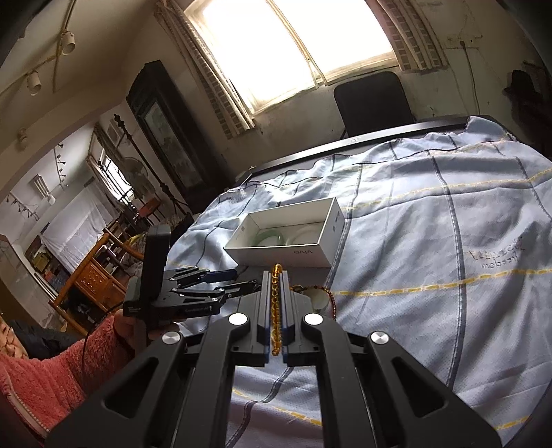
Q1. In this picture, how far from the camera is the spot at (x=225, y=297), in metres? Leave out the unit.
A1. 0.258

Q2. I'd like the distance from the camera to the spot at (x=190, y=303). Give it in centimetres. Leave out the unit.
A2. 22.0

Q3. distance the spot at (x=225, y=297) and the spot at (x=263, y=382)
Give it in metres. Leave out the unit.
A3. 0.119

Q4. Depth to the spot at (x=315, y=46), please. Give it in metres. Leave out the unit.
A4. 0.912

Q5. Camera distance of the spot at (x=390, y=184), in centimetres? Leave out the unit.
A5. 33.1

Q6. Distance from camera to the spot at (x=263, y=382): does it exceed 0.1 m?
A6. yes

